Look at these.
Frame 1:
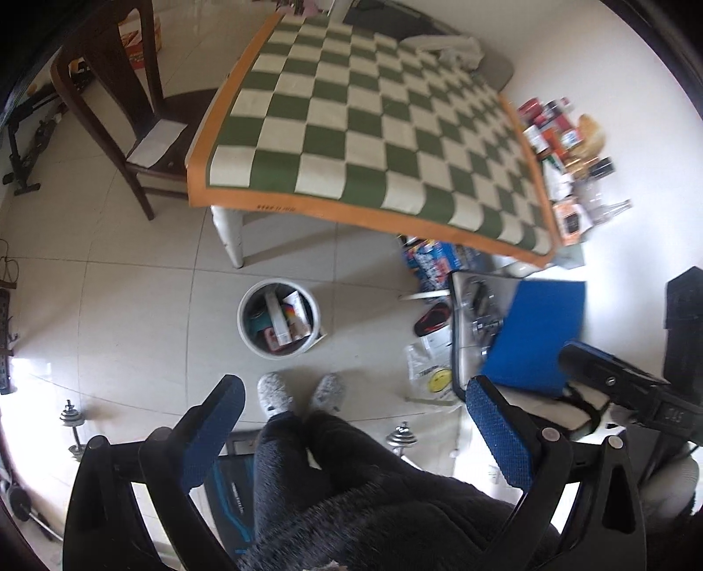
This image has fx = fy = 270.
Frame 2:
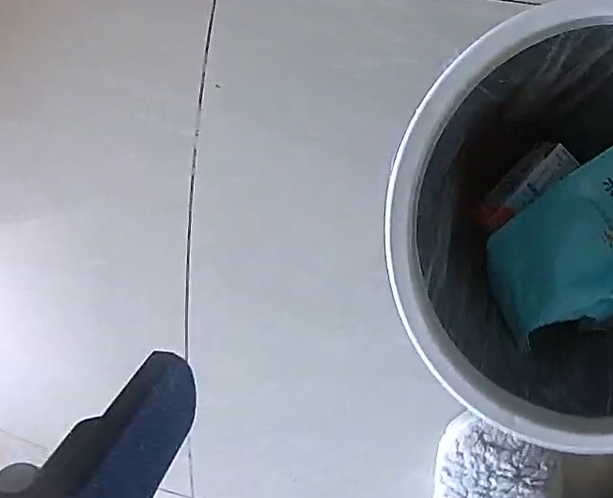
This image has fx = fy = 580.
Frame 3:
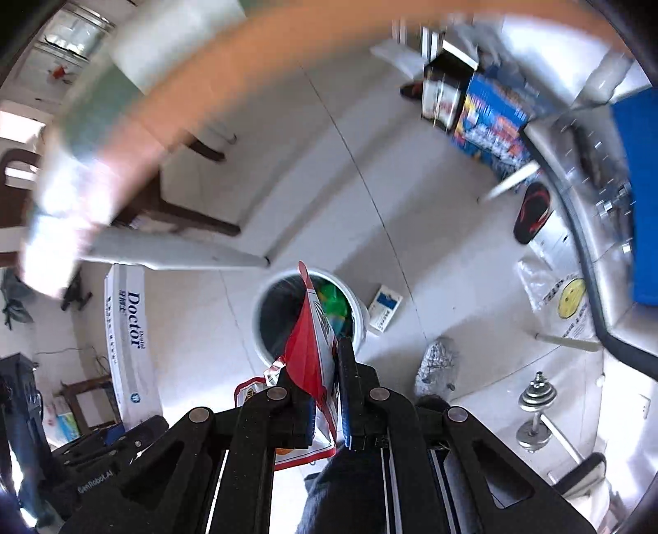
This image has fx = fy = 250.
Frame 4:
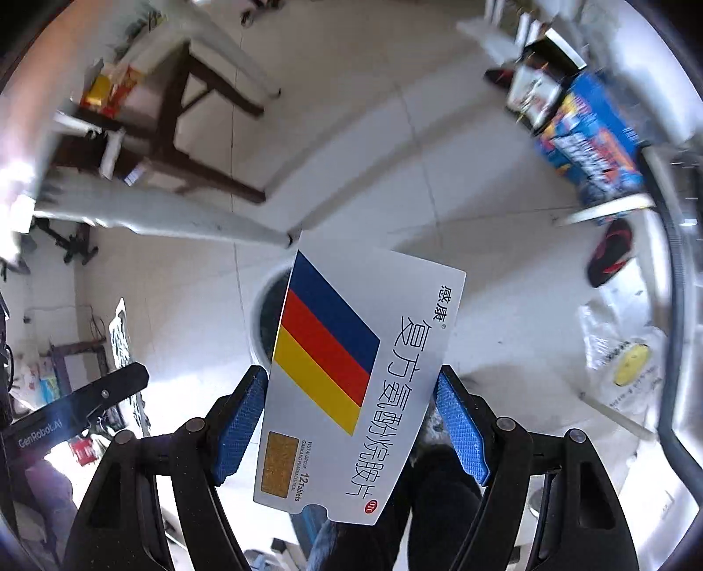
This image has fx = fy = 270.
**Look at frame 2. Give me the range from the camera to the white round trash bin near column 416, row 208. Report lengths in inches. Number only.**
11.2

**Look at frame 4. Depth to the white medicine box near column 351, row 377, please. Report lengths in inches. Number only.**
4.3

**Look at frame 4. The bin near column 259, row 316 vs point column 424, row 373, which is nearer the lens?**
point column 424, row 373

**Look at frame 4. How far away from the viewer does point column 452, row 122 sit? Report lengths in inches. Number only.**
23.1

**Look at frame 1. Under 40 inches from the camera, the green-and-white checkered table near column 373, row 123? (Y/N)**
Y

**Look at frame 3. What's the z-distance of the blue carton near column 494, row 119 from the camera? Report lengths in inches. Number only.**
17.1

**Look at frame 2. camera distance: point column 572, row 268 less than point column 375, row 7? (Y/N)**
Y

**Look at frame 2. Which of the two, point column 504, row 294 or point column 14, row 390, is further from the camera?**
point column 14, row 390

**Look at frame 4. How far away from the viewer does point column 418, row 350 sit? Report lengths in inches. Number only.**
4.3

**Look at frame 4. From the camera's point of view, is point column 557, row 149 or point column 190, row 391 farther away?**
point column 190, row 391

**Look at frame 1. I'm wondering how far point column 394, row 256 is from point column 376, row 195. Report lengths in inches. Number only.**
34.0

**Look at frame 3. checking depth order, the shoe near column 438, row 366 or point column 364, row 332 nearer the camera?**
point column 364, row 332

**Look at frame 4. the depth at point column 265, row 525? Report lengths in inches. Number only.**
33.2

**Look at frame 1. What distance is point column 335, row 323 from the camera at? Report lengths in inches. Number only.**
44.5

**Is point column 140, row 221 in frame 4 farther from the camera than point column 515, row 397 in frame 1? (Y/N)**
N

